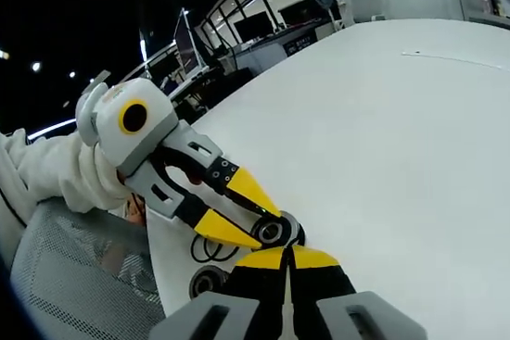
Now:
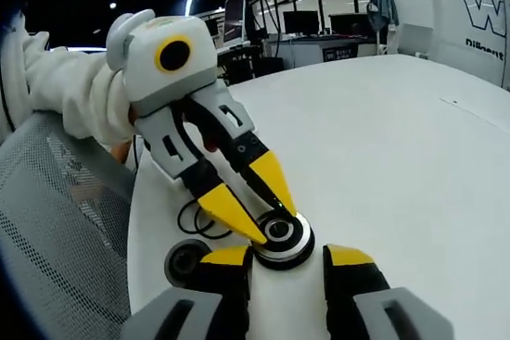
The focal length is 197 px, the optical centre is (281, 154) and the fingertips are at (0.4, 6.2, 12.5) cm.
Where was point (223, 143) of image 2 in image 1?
[201, 174]
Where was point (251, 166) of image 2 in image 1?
[229, 186]
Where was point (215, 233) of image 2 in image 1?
[224, 255]
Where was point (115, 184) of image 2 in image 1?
[130, 241]
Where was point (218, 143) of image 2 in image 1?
[198, 175]
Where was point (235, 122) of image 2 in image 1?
[205, 153]
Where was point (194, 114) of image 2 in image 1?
[171, 158]
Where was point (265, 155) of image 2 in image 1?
[237, 173]
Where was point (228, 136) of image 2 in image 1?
[202, 167]
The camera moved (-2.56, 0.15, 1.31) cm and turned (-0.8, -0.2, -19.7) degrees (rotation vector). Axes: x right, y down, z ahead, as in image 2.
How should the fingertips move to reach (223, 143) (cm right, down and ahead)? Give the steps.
In image 1: (201, 174)
Lens distortion: too large to triangulate
Estimated depth ≈ 15.1 cm
Right of the camera ≈ -4.6 cm
Down from the camera ≈ -0.9 cm
From the fingertips = (right, down, depth) - fingertips = (-4.6, -0.9, 15.1) - (0.4, 6.2, 12.5) = (-5.0, -7.1, 2.6) cm
Would the fingertips close on that exact spot? no
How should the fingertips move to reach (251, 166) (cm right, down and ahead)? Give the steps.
In image 1: (229, 186)
Lens distortion: too large to triangulate
Estimated depth ≈ 13.3 cm
Right of the camera = (x - centre x) · depth / focal length = (251 - 281) · 13.3 / 197 = -2.0 cm
Down from the camera = (y - centre y) · depth / focal length = (166 - 154) · 13.3 / 197 = 0.8 cm
From the fingertips = (right, down, depth) - fingertips = (-2.0, 0.8, 13.3) - (0.4, 6.2, 12.5) = (-2.4, -5.4, 0.8) cm
Would the fingertips close on that exact spot? no
